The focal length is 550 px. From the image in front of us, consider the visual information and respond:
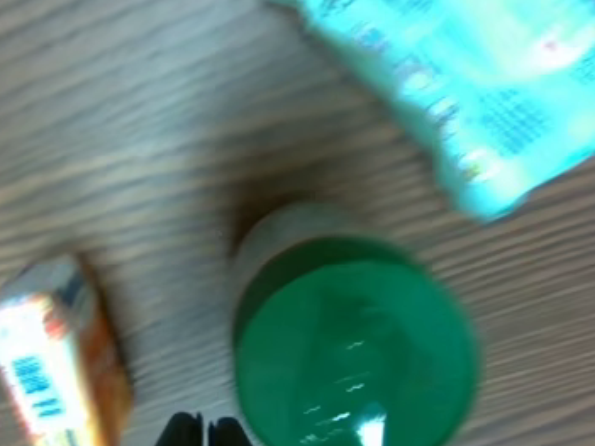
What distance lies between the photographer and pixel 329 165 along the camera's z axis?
0.721ft

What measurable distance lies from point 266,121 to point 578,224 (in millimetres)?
131

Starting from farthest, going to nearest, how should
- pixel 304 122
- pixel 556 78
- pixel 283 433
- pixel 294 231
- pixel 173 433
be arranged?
pixel 304 122, pixel 556 78, pixel 294 231, pixel 283 433, pixel 173 433

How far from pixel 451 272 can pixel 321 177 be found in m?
0.07

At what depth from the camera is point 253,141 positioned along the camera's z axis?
0.21 m

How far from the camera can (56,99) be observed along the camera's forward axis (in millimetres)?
201

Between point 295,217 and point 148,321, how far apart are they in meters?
0.08

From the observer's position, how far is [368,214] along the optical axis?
0.743ft

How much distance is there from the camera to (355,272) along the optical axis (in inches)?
5.49

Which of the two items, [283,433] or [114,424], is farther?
[114,424]

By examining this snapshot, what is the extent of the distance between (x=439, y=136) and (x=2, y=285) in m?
0.18

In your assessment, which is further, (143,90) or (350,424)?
(143,90)

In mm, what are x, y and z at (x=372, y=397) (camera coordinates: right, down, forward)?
(18, 45, 143)

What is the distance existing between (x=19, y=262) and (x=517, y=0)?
0.21 meters

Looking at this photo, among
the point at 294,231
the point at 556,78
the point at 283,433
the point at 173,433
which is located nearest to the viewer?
the point at 173,433

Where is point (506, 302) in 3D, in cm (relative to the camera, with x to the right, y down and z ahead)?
(8.5, 3.3, 24.2)

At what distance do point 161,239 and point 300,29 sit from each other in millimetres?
96

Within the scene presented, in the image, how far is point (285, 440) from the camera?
0.14 meters

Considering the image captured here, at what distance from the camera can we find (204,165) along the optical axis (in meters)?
0.21

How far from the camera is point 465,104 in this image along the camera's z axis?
19.3cm

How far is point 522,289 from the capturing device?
24.1 cm

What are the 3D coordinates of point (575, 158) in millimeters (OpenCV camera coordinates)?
(90, -21, 196)

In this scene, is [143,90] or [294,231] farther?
[143,90]
